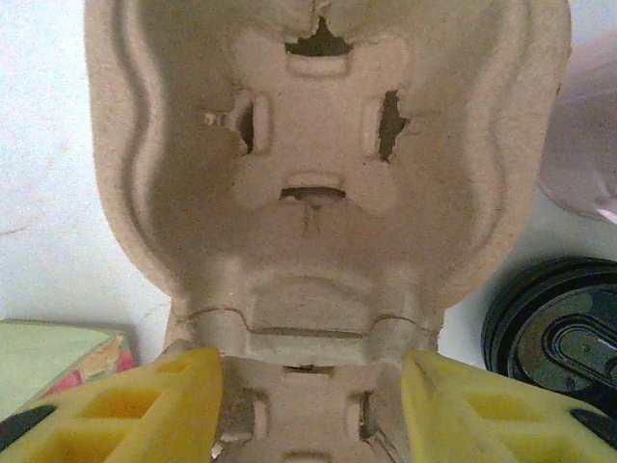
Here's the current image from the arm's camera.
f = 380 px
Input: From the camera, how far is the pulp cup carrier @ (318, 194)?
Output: 13.2 cm
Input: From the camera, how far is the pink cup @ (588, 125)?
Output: 13.6 cm
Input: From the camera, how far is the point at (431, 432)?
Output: 7.3 cm
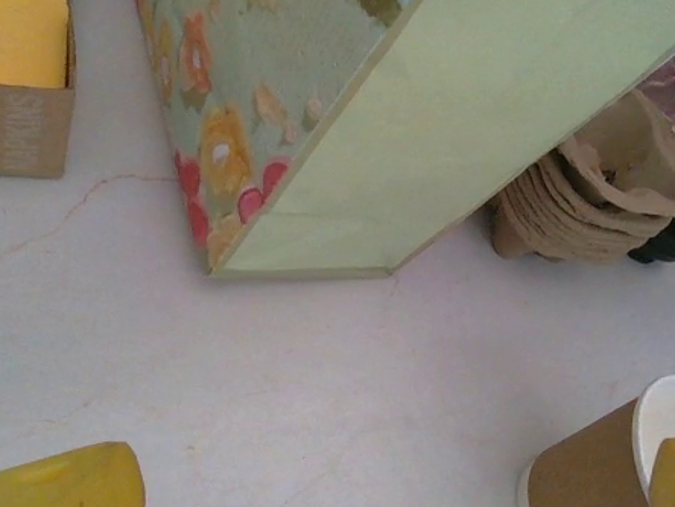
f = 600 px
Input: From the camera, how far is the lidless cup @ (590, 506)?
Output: 25.2 cm
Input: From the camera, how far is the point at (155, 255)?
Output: 28.0 cm
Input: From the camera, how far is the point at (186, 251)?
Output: 28.8 cm
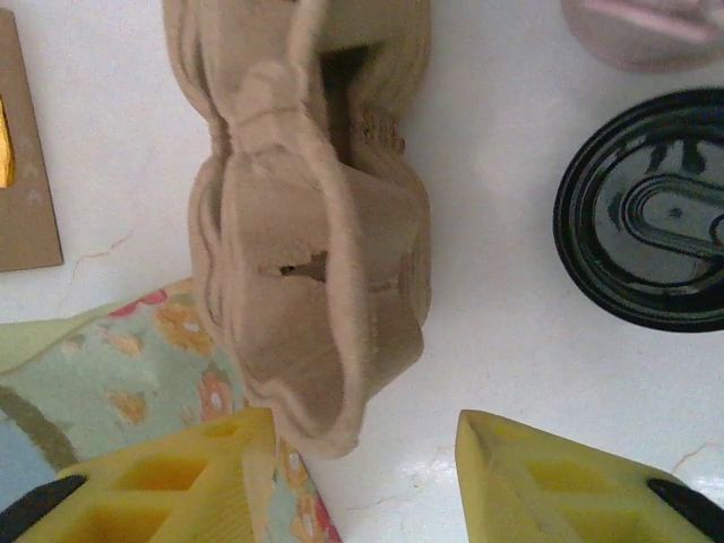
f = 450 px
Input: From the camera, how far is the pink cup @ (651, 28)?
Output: 14.1 cm
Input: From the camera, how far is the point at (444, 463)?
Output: 26.3 cm
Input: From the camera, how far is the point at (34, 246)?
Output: 35.3 cm
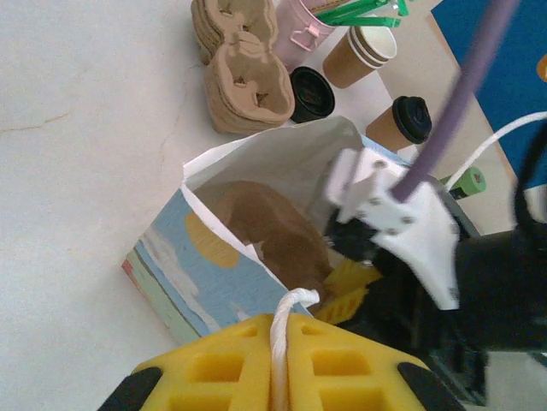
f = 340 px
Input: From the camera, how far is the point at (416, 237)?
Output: 15.3 cm
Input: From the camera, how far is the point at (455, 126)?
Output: 10.2 cm
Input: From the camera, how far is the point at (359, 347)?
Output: 7.0 cm
